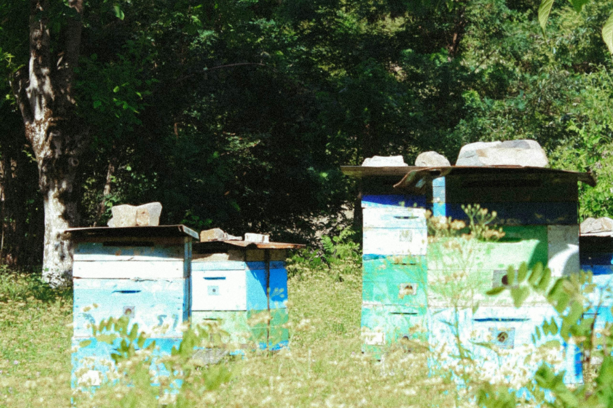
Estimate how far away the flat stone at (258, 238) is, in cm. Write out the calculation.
Endpoints: (244, 237), (269, 239)
Real size: about 24.6 cm
Apparent size = sqrt((269 - 244)^2 + (239 - 237)^2) = 25 px
Focal length: about 1230 px
Depth = focal length * real size / apparent size = 1230 * 24.6 / 25 = 1210.3 cm
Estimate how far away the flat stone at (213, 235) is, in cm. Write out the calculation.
Endpoints: (199, 235), (226, 233)
Real size: about 25.7 cm
Apparent size = sqrt((226 - 199)^2 + (235 - 233)^2) = 27 px
Depth = focal length * real size / apparent size = 1230 * 25.7 / 27 = 1170.8 cm
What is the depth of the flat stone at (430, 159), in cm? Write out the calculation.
Endpoints: (415, 162), (449, 162)
Real size: about 26.5 cm
Apparent size = 449 - 415 = 34 px
Depth = focal length * real size / apparent size = 1230 * 26.5 / 34 = 958.7 cm
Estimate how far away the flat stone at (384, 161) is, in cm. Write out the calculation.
Endpoints: (361, 165), (408, 164)
Real size: about 36.9 cm
Apparent size = sqrt((408 - 361)^2 + (165 - 164)^2) = 47 px
Depth = focal length * real size / apparent size = 1230 * 36.9 / 47 = 965.7 cm
